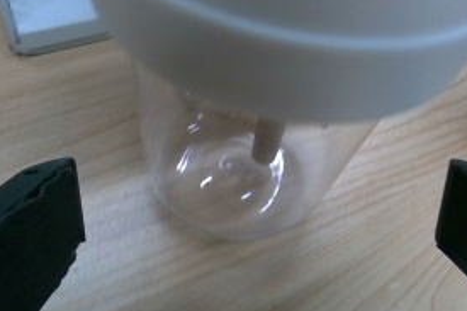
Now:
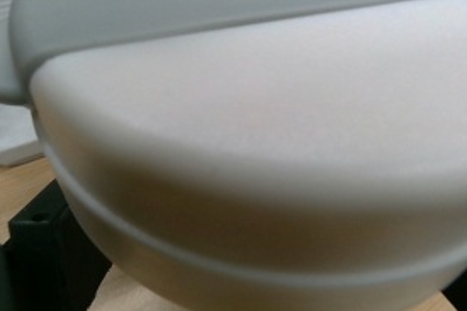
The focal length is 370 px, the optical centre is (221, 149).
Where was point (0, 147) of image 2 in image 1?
[22, 29]
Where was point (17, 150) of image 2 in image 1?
[39, 35]
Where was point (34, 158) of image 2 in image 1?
[54, 50]
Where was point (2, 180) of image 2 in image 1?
[22, 67]
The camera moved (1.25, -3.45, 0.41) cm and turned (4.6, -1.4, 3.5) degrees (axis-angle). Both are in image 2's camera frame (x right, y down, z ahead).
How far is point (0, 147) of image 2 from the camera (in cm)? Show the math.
Same point in image 1: (22, 29)
Lens distortion: small
Without the rotation = (22, 29) rotated by (-4.6, 1.4, -3.5) degrees = (32, 74)
Shift in y = 74 - 147 = -73 px
Pixels from centre = 74 - 149 = -75 px
Depth = (focal length · move down - pixels from centre · move ahead) / shift = (370 · (-3.45) - (-75) · 0.41) / (-73) = (-1276.5 - (-30.75)) / (-73) = -1245.75 / (-73) = 17.1 cm
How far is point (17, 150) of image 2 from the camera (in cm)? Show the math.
Same point in image 1: (39, 35)
Lens distortion: small
Without the rotation = (39, 35) rotated by (-4.6, 1.4, -3.5) degrees = (48, 79)
Shift in y = 79 - 150 = -71 px
Pixels from centre = 79 - 149 = -70 px
Depth = (focal length · move down - pixels from centre · move ahead) / shift = (370 · (-3.45) - (-70) · 0.41) / (-71) = (-1276.5 - (-28.7)) / (-71) = -1247.8 / (-71) = 17.6 cm
